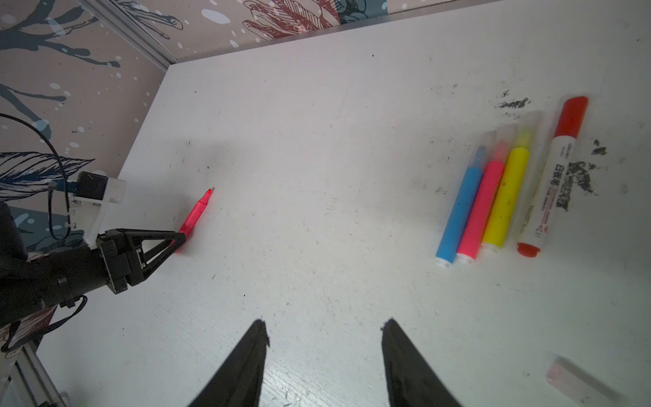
If the blue pen at (x=446, y=253) rolls and bumps the red cap at (x=573, y=113), does the red cap at (x=573, y=113) get pushed right or left as the camera sees it?
right
If a line-scan sensor read this frame column by column starting from the left edge, which would it capture first, the blue pen at (x=446, y=253) or the red cap at (x=573, y=113)?
the blue pen
If I rotate the picture 270 degrees clockwise, is the gripper below or above the yellow pen at (x=496, y=231)?
below
Would lifting the yellow pen at (x=496, y=231) straight up in the picture leave it on the left side of the image?
no
If you crop this photo from the top edge downward, is the blue pen at (x=446, y=253) the last of the two to be cut away, compared with the red cap at (x=573, y=113)?
yes
